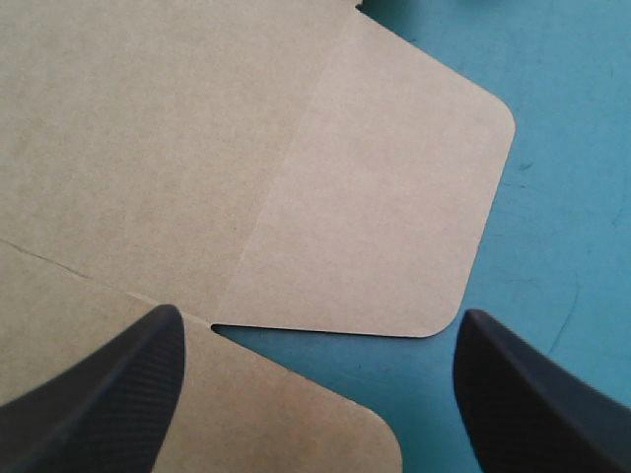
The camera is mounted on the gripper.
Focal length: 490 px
The estimated depth of the surface at (62, 438) from the camera is 6.7 cm.
The estimated depth of the surface at (418, 187) from the camera is 23.4 cm.
The estimated depth of the surface at (465, 387) from the camera is 11.4 cm.
The estimated depth of the surface at (210, 454) from the camera is 20.1 cm.
The estimated depth of the surface at (243, 405) from the camera is 20.6 cm.
The estimated depth of the surface at (234, 191) from the camera is 23.9 cm.
The range from the camera to the surface at (447, 116) is 24.7 cm.
